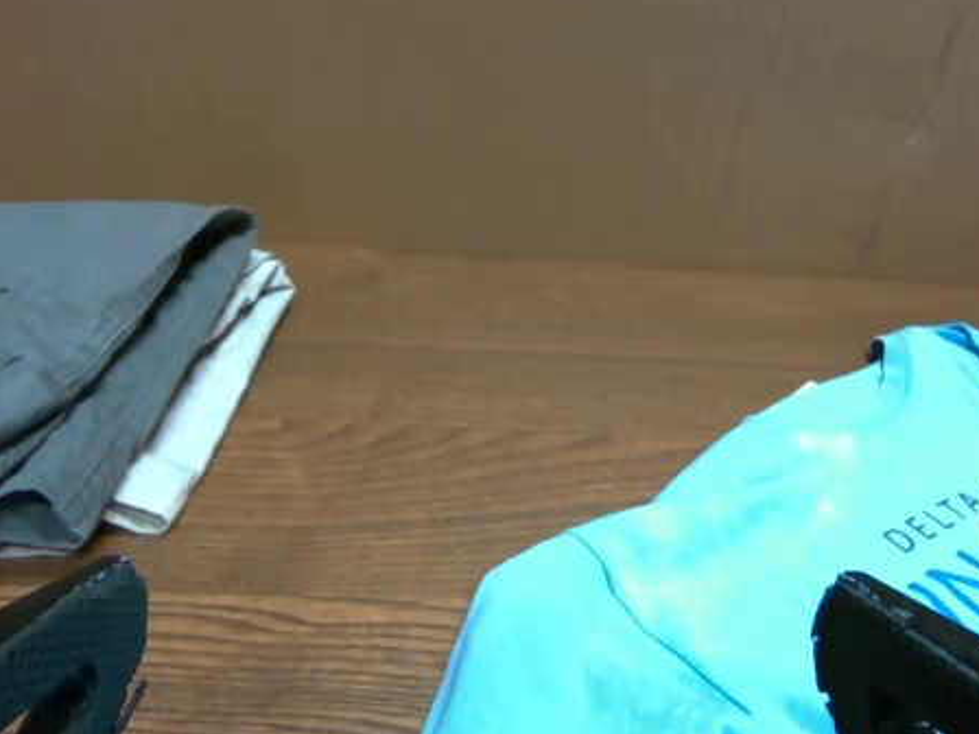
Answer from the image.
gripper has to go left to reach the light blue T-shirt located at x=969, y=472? Nope
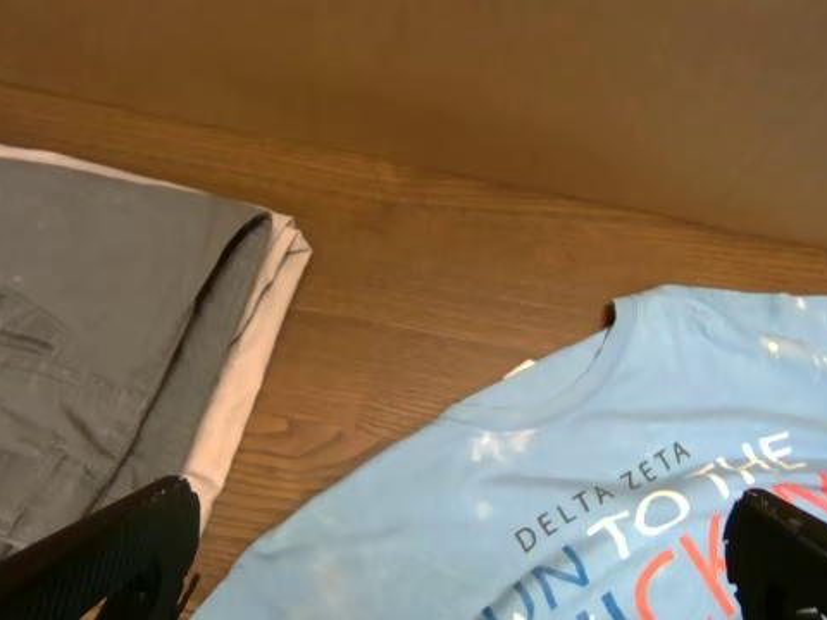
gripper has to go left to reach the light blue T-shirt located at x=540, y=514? Nope
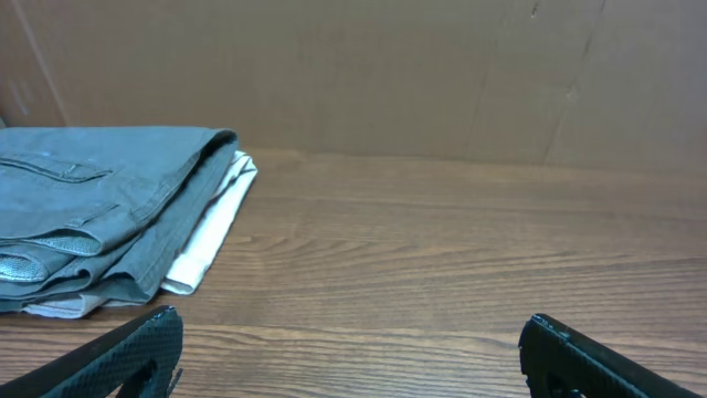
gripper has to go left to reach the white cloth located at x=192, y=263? Yep
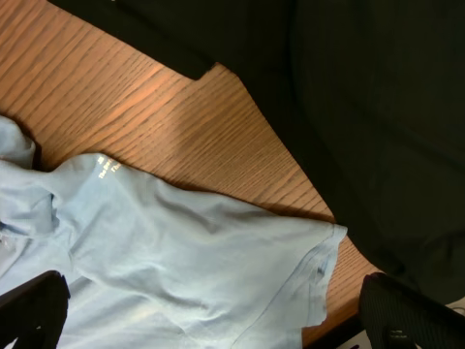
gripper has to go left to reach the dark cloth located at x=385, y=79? Nope
